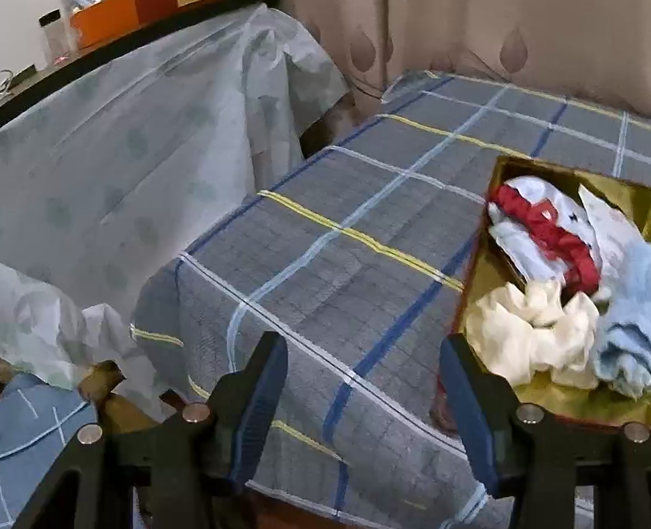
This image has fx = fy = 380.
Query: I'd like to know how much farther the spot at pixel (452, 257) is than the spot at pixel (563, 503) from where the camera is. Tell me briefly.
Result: Around 24.5 centimetres, I think.
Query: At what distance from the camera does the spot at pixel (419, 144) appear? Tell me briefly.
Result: 42.4 centimetres or so.
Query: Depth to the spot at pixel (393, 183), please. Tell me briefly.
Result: 37.2 centimetres.
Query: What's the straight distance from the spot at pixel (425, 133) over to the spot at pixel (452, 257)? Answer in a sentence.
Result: It's about 22.3 centimetres.
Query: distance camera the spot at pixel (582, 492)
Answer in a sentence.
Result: I'd estimate 14.2 centimetres.
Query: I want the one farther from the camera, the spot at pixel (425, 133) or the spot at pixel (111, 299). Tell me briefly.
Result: Farther: the spot at pixel (111, 299)
